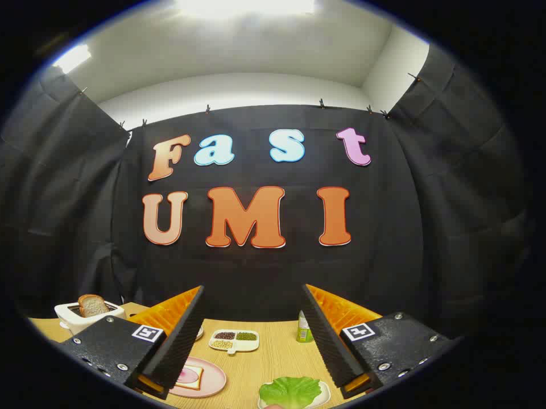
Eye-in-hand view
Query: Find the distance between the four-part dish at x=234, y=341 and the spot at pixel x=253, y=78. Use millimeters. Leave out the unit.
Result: 2376
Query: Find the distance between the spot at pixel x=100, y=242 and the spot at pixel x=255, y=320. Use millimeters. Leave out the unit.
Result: 1044
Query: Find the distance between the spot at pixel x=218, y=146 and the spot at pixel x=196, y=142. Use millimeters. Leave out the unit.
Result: 177
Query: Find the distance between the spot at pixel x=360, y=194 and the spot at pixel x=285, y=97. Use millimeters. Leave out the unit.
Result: 1242
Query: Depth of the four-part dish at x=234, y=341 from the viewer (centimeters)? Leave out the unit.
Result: 43.4
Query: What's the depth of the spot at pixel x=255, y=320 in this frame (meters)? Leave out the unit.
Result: 0.701
